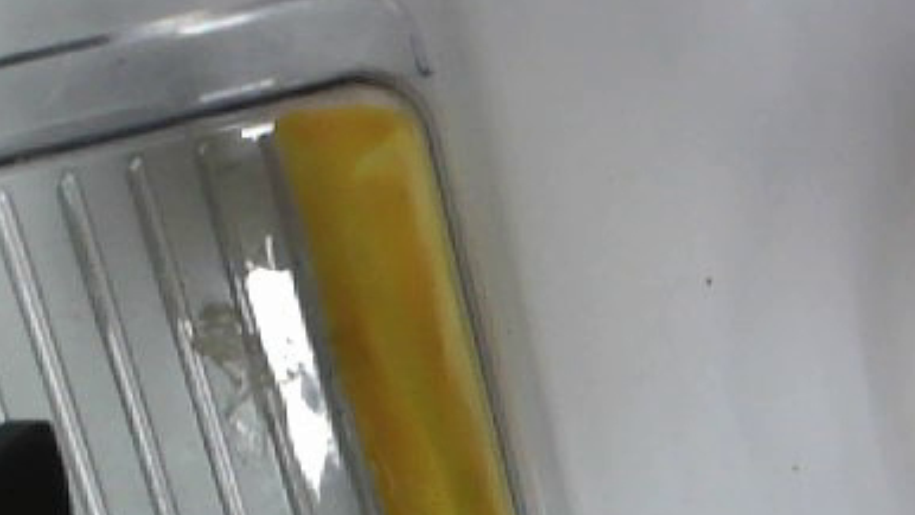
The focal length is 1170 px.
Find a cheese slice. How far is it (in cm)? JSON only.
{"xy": [416, 388], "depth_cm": 19.8}
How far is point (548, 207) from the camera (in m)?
0.21
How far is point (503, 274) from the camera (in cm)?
20.9
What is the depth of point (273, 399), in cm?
20.7
